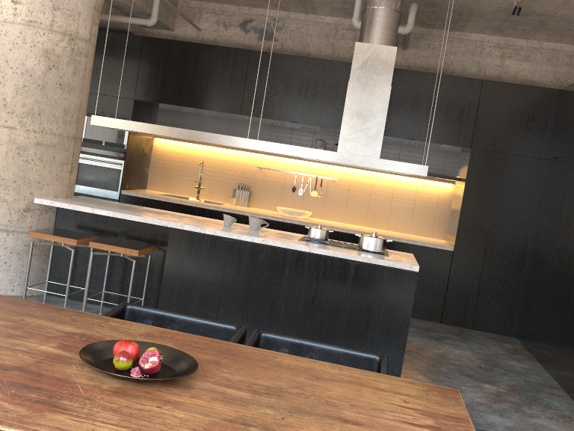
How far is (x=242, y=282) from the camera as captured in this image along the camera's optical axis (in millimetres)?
5786

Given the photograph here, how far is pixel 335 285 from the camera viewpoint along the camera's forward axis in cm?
568

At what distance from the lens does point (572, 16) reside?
760 cm

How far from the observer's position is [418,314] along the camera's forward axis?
8343 mm

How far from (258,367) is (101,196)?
21.6ft

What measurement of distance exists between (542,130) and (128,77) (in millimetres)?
5259

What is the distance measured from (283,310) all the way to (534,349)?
10.4ft

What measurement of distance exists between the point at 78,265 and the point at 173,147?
12.1 feet

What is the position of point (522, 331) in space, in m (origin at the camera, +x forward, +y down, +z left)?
(7.97, 1.36, -2.75)

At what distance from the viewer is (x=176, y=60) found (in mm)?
8584

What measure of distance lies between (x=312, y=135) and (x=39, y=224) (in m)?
4.37

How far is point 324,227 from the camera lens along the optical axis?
27.7 feet

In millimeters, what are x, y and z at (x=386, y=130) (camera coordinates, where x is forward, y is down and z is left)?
(8273, -1056, -1228)

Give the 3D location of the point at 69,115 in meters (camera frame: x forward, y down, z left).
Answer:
(6.27, -0.96, 2.09)

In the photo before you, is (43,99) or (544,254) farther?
(544,254)

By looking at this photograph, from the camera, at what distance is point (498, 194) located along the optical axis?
320 inches

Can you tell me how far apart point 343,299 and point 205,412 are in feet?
11.8

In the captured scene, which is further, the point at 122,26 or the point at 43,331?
the point at 122,26

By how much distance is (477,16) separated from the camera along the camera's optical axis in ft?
26.9

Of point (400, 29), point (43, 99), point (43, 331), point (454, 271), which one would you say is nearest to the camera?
point (43, 331)

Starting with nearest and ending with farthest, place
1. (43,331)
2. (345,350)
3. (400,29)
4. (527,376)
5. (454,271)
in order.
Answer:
(43,331) → (345,350) → (527,376) → (400,29) → (454,271)

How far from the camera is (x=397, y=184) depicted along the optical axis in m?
9.29
